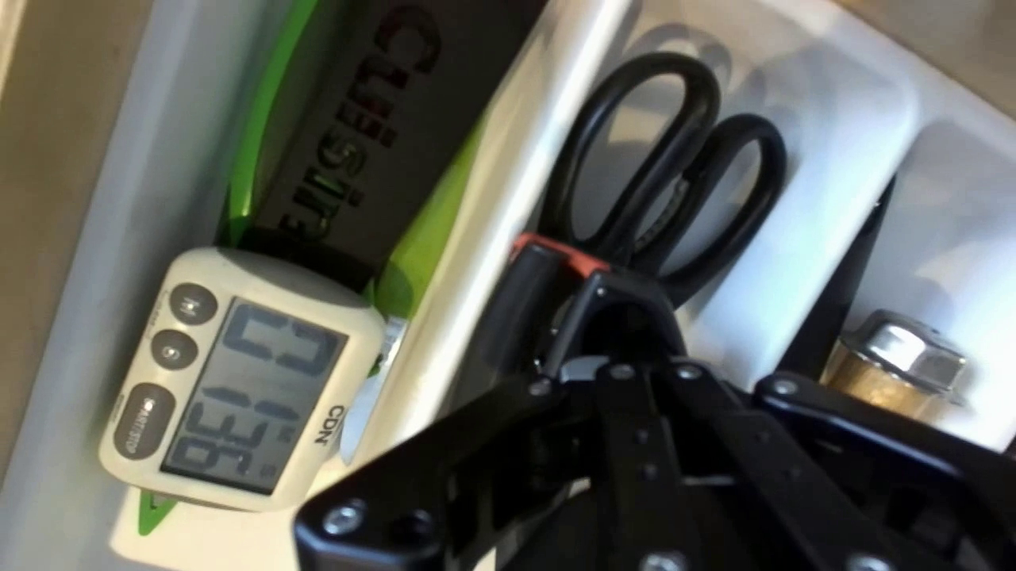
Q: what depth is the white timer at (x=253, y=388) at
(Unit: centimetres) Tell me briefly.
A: The white timer at (x=253, y=388) lies at roughly 17 centimetres from the camera.
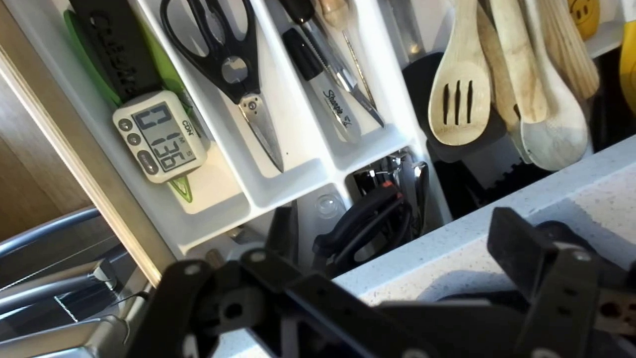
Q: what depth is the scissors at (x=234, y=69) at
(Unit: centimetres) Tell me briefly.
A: The scissors at (x=234, y=69) lies at roughly 36 centimetres from the camera.
